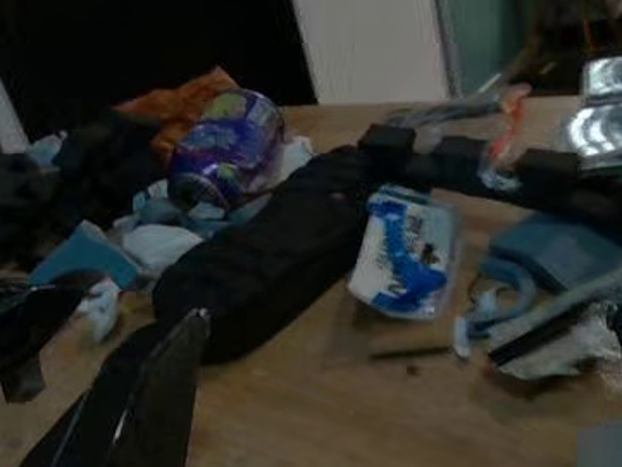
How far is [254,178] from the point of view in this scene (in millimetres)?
523

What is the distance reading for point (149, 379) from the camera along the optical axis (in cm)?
8.6

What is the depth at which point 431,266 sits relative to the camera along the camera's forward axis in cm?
35.9

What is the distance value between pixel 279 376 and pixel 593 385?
143 millimetres

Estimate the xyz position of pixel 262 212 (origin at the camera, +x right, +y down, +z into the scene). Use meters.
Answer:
(-0.030, -0.012, 0.434)

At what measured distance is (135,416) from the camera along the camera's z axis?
0.081m

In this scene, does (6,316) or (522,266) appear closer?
(6,316)

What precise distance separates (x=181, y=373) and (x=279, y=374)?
0.809 feet

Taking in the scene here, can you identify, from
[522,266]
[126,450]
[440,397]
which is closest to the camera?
[126,450]

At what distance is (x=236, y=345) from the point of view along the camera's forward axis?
35.9 centimetres

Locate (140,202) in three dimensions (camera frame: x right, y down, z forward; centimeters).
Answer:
(-13.0, -2.3, 54.5)

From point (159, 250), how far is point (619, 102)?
28.0cm

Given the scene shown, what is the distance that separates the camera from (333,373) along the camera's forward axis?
32.8 centimetres

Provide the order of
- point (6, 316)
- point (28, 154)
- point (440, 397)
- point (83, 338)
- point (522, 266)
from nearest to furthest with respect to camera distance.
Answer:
point (6, 316) → point (440, 397) → point (522, 266) → point (83, 338) → point (28, 154)

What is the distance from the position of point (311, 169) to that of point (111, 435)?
0.397 m

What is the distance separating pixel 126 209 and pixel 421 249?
0.939ft

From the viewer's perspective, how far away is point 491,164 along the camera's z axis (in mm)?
383

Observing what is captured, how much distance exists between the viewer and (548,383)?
279mm

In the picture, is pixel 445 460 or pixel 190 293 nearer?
pixel 445 460

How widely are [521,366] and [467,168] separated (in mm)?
138

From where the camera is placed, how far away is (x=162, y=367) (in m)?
0.090

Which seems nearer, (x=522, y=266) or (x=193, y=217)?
(x=522, y=266)

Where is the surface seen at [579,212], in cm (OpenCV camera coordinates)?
(13.4, -1.0, 34.3)
